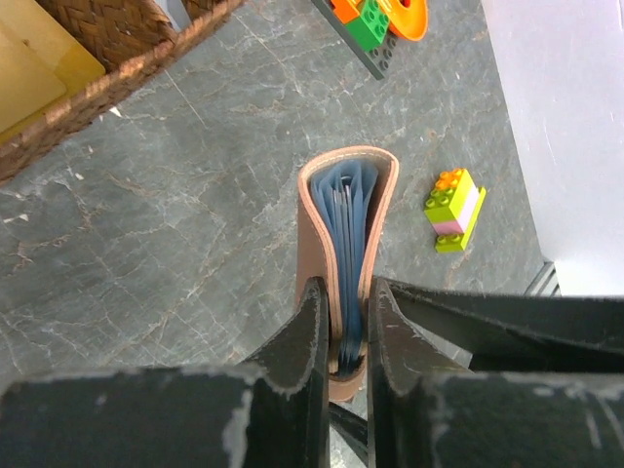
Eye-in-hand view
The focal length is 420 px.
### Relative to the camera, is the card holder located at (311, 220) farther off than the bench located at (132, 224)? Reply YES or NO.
NO.

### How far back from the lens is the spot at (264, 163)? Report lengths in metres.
0.304 metres.

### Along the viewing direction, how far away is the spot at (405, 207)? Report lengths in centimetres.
41.5 centimetres.

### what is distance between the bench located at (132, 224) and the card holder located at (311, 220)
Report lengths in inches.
5.5 inches.

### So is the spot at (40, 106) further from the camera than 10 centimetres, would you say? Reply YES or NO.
YES.

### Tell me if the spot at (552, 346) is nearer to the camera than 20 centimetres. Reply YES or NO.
YES.

